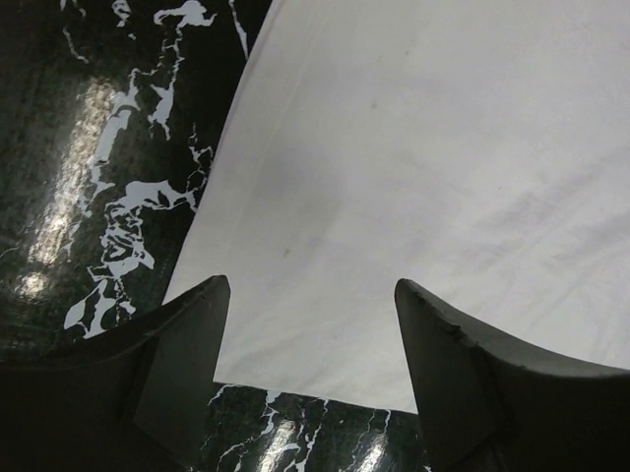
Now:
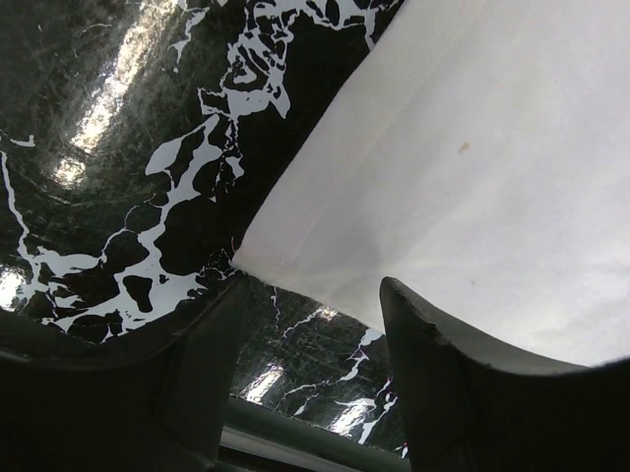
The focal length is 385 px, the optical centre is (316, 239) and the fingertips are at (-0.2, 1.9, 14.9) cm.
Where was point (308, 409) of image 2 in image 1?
[244, 464]
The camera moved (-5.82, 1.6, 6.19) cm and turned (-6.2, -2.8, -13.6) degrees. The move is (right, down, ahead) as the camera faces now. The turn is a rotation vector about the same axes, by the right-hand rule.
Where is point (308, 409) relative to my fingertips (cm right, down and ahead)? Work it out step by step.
Match in image 1: (244, 464)
Lens distortion: small
With the camera's turn undone = (244, 464) rotated by (6.2, 2.8, 13.6) degrees = (223, 390)
Shift in x = 223 - 308 = -85 px
Pixels from centre = 223 - 316 = -93 px
Depth = (focal length * move right - pixels from centre * move ahead) / shift = (385 * (-5.82) - (-93) * 6.19) / (-85) = (-2240.7 - (-575.67)) / (-85) = -1665.03 / (-85) = 19.6 cm
Right of the camera = (x - centre x) * depth / focal length = (308 - 316) * 19.6 / 385 = -0.4 cm
Down from the camera = (y - centre y) * depth / focal length = (409 - 239) * 19.6 / 385 = 8.7 cm
Offset = (right, down, depth) - fingertips = (-0.4, 8.7, 19.6) - (-0.2, 1.9, 14.9) = (-0.2, 6.8, 4.7) cm
Between the fingers? no
